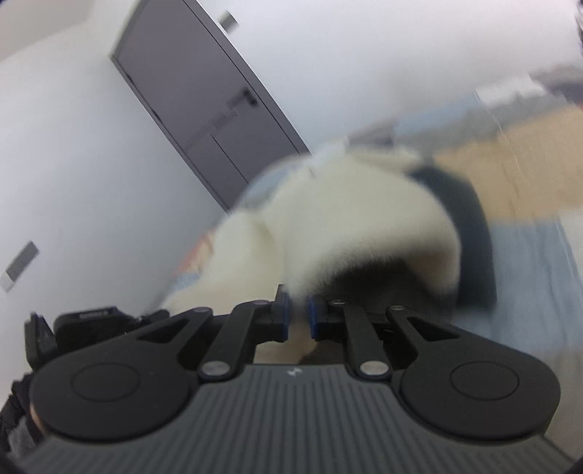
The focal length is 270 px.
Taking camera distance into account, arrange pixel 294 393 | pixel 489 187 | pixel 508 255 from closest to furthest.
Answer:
pixel 294 393
pixel 508 255
pixel 489 187

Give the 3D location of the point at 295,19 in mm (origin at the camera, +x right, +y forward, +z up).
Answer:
(-12, 988, 976)

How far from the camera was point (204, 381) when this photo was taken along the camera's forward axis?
5.3cm

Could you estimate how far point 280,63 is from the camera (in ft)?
3.897

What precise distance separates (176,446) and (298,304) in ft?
0.296

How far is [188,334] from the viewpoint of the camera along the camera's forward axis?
7.1 cm

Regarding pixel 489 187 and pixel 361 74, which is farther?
pixel 361 74

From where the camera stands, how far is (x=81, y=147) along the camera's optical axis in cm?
135.2

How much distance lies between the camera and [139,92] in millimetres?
1636

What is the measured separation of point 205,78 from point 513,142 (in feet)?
5.226

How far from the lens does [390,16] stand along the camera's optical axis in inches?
32.85

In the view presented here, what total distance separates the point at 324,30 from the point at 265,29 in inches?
11.99

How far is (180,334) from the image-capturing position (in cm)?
7.1

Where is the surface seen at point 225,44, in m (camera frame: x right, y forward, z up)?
(-0.394, 1.191, 1.001)

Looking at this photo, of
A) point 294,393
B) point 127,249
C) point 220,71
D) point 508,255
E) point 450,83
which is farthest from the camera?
point 127,249

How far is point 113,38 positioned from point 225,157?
139.5 centimetres

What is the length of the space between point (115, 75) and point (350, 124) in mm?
1865

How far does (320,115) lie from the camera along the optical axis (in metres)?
1.331

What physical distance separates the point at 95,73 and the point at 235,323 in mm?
2378

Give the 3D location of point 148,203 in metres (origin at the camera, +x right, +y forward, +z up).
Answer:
(-1.076, 1.729, 0.180)

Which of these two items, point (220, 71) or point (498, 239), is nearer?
point (498, 239)

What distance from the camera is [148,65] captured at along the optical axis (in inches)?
56.23

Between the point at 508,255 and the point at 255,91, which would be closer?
the point at 508,255
